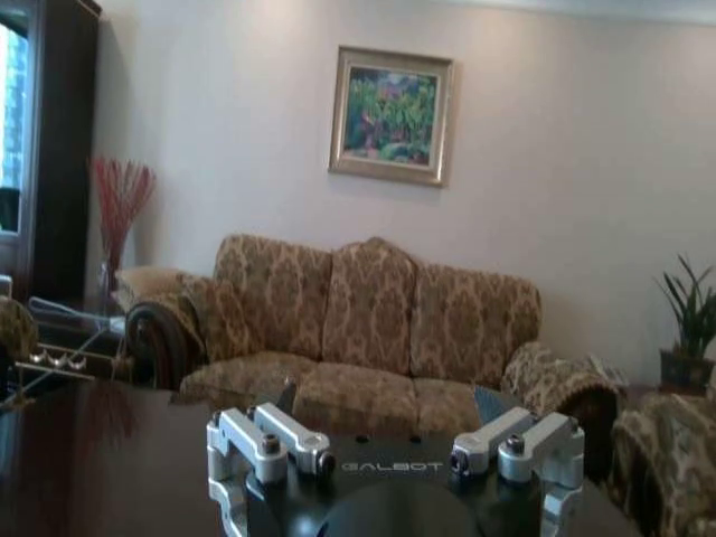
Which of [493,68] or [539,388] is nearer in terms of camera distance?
[539,388]

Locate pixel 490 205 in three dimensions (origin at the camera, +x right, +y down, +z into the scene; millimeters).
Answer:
(886, -353, 2475)

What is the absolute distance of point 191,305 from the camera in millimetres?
1872

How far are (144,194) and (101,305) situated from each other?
687mm

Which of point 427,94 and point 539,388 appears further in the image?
point 427,94

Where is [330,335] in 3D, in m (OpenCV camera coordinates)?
(-0.182, 0.277, 2.220)

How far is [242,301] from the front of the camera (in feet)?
7.431

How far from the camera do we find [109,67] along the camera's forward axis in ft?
8.855

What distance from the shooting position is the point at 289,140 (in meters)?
2.590

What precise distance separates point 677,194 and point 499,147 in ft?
3.825

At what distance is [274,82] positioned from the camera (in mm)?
2588

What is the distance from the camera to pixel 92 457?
87.1cm

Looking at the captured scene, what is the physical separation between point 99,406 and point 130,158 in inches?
80.90

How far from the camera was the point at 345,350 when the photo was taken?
218.8 cm

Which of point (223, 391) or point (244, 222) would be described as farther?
point (244, 222)

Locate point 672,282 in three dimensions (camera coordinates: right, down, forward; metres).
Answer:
(2.048, 0.041, 2.359)

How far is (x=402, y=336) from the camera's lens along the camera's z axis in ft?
7.215

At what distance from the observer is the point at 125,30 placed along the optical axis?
268.0 cm

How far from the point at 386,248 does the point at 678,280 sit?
191.8cm

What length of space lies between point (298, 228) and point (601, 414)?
1.938m

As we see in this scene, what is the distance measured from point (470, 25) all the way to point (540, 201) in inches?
40.20
